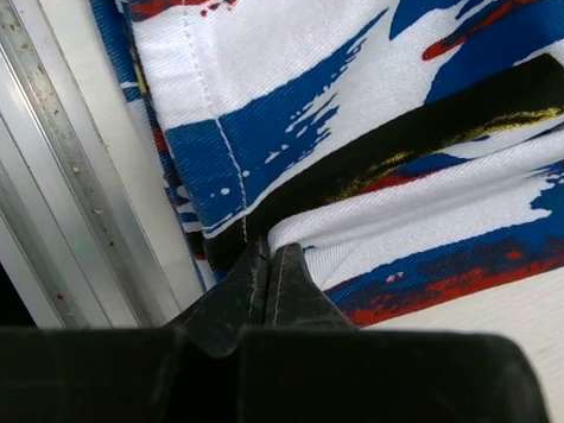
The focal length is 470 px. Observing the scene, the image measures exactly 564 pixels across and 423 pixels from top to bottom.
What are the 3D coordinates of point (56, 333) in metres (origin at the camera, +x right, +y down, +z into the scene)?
(-0.017, 0.009, 0.035)

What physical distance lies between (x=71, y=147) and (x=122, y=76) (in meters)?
0.03

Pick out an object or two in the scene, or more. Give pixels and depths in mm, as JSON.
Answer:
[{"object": "trousers", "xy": [398, 89], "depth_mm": 153}]

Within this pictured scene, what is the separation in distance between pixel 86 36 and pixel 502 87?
0.14 m

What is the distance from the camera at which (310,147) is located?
15.0 cm

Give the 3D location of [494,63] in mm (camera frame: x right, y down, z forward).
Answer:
(72, -50, 155)

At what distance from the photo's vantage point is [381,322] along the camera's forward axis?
0.17 m

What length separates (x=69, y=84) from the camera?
0.14 m

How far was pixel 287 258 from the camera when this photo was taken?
12.4 centimetres

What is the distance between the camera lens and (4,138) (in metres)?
0.14

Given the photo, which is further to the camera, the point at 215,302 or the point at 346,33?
the point at 346,33

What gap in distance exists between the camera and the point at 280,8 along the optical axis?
13.3 centimetres

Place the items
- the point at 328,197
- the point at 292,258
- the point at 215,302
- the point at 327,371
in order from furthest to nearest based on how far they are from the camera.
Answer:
the point at 328,197
the point at 292,258
the point at 215,302
the point at 327,371

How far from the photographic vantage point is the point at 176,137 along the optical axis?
13.2 centimetres

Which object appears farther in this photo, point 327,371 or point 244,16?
point 244,16

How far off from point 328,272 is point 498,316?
0.248 ft

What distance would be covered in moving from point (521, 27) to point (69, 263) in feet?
0.55

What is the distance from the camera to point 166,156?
0.473 ft
